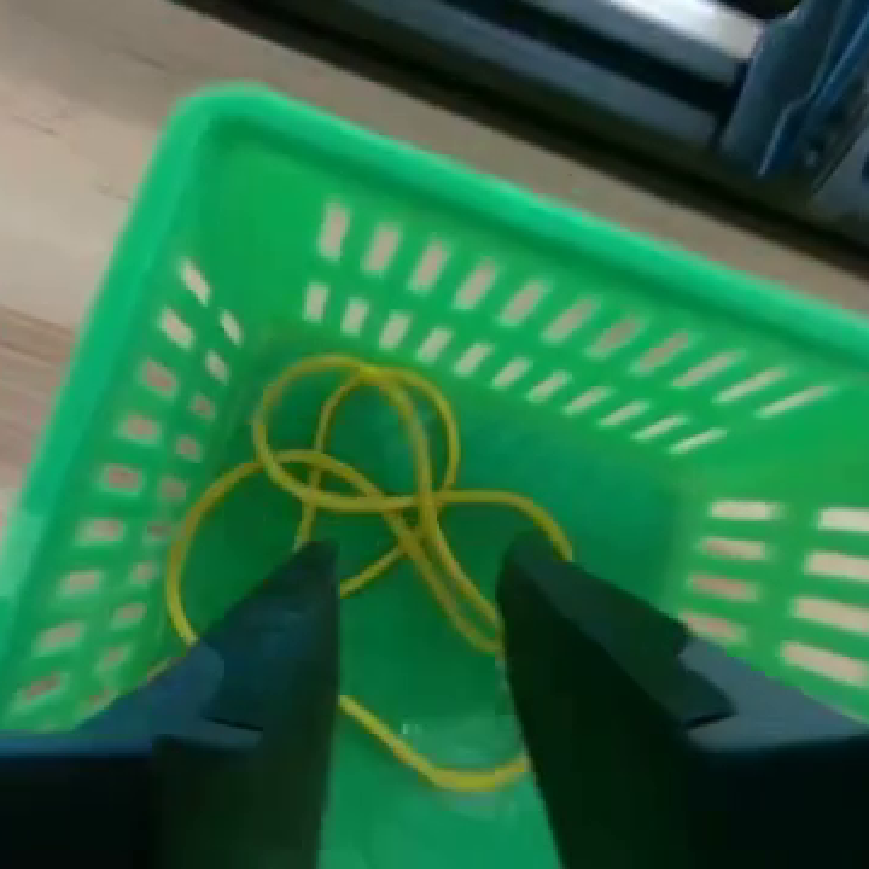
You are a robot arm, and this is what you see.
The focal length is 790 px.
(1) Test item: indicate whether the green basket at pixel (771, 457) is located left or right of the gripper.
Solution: Confirmed: right.
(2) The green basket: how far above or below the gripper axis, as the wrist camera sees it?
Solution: The green basket is 0.3 inches up.
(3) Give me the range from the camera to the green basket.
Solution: About 5.1 inches.
